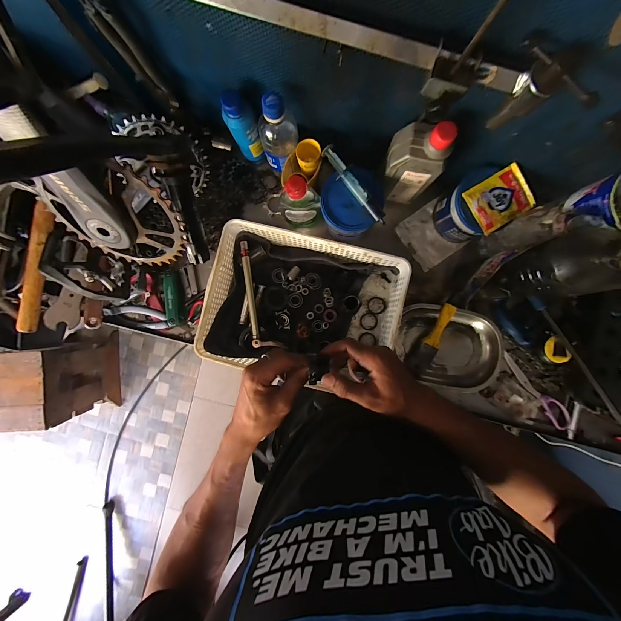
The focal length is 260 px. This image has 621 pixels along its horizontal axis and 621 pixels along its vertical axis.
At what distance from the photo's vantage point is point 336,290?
1.692ft

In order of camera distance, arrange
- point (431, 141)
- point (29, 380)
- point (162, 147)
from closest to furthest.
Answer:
point (162, 147), point (431, 141), point (29, 380)

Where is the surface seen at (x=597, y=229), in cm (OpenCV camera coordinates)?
(33.3, -9.4, 30.3)

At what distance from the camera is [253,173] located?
0.517m

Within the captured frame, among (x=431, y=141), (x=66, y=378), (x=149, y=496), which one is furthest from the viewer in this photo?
(x=149, y=496)

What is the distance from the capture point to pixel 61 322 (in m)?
0.485

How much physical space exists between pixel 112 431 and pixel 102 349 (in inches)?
18.15

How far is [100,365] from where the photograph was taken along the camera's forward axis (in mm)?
1277

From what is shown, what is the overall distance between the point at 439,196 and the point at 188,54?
0.468m

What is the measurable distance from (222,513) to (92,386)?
49.99 inches

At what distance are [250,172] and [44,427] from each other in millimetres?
1235

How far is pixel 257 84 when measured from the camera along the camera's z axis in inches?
15.06

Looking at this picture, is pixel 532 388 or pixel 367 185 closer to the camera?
pixel 367 185

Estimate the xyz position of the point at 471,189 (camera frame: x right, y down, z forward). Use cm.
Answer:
(26.2, -19.6, 42.5)

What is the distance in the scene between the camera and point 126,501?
1385 millimetres

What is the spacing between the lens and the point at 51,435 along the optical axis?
1351mm

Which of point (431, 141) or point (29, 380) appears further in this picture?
point (29, 380)

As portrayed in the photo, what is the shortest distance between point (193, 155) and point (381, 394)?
46.3 cm

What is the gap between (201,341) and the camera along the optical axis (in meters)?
0.455

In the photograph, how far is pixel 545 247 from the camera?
1.066 feet

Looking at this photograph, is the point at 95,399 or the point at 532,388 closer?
the point at 532,388

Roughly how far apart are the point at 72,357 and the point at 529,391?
1567 millimetres

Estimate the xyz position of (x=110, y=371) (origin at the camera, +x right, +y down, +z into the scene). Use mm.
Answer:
(-1020, 310, 1335)
